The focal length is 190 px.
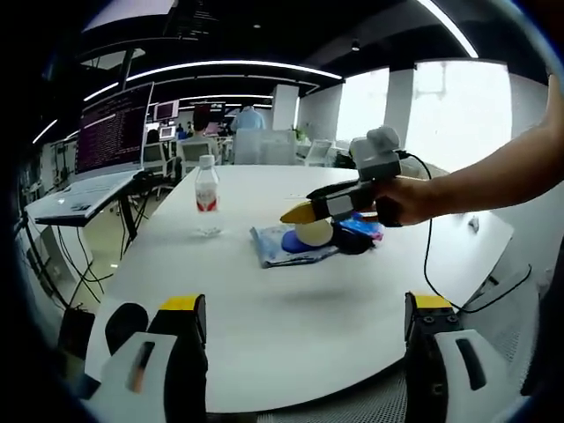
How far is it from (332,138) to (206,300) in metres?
4.955

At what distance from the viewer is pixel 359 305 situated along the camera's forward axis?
26.3 centimetres

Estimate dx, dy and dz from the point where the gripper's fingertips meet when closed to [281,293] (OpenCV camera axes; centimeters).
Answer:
(-2.6, 6.9, 15.1)

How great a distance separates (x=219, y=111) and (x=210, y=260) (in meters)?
3.356

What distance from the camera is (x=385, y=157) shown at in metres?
0.227

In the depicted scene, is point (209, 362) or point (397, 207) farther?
point (397, 207)

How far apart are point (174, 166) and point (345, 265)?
125.56 inches

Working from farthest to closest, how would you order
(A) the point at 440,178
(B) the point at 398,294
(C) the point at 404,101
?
(C) the point at 404,101
(B) the point at 398,294
(A) the point at 440,178

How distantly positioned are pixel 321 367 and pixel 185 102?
685.1cm

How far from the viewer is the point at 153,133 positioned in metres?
1.893

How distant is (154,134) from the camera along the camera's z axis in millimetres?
1903

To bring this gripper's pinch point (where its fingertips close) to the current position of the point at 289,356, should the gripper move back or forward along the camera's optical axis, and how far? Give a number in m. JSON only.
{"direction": "forward", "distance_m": 0.056}

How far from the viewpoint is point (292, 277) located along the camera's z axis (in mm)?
312

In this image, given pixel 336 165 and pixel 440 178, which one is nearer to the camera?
pixel 440 178

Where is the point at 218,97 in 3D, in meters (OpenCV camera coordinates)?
(-2.594, -3.825, 4.630)

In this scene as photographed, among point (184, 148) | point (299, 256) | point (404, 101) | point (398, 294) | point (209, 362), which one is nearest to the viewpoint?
point (209, 362)

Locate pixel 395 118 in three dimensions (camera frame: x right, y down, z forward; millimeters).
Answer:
(1665, -1725, 2615)

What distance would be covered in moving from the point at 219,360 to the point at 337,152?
3.255m

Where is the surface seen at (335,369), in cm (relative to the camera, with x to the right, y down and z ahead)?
(4.3, 18.1, 16.5)

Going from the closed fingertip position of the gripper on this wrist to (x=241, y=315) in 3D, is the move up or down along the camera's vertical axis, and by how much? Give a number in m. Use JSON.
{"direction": "down", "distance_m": 0.087}

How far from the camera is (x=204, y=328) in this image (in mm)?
84

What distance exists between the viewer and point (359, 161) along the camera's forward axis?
0.239 m

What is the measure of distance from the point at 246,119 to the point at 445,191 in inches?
99.95

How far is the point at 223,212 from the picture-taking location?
0.502m

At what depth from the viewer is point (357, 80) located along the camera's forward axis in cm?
334.5

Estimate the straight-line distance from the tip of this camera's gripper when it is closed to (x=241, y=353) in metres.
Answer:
0.141

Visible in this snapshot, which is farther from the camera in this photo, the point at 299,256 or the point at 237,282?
the point at 299,256
